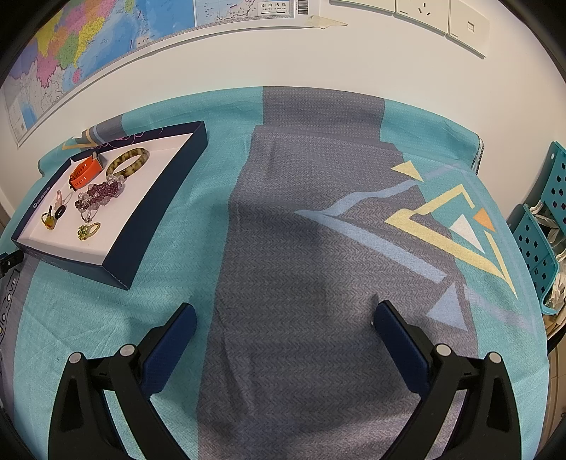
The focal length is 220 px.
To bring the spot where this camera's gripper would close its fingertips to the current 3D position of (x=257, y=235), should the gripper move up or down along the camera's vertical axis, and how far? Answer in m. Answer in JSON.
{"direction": "up", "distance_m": 0.043}

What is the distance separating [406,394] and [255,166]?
203 millimetres

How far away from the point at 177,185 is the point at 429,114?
0.347 metres

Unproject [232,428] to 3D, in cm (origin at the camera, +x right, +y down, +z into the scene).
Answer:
(-2.4, 8.6, 7.3)

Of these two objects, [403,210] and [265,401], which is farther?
[403,210]

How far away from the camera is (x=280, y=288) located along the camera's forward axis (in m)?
0.120

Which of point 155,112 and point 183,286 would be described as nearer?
point 183,286

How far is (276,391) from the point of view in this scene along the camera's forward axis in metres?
0.086

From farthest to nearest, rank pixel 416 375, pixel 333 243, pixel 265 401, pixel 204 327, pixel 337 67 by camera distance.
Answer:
pixel 337 67
pixel 333 243
pixel 204 327
pixel 265 401
pixel 416 375

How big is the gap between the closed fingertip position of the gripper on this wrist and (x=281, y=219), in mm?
57

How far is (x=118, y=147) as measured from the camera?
0.213 m

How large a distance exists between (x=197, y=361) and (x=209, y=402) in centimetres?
2.3

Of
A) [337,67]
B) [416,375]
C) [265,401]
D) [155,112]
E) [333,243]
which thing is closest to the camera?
[416,375]

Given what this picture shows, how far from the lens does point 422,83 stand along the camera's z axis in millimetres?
200

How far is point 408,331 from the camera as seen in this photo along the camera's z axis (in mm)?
76

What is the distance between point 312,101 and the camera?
0.242 m

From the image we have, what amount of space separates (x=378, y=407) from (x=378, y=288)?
6.8cm

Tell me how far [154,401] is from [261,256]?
10.9cm

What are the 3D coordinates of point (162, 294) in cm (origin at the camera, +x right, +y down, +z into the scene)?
(-7.5, 3.1, 11.7)

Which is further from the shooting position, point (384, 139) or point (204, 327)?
point (384, 139)

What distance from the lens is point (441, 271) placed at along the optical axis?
0.121 metres

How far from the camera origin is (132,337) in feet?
0.326

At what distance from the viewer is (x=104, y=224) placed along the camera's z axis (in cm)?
15.3

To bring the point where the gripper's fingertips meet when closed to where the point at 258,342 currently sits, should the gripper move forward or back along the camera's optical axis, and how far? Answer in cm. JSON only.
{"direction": "back", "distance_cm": 2.7}

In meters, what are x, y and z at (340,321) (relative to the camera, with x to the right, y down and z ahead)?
(0.030, 0.041, 0.108)

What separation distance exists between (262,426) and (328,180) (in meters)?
0.176

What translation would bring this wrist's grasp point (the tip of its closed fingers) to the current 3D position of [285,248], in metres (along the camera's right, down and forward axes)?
(0.000, -0.034, 0.005)
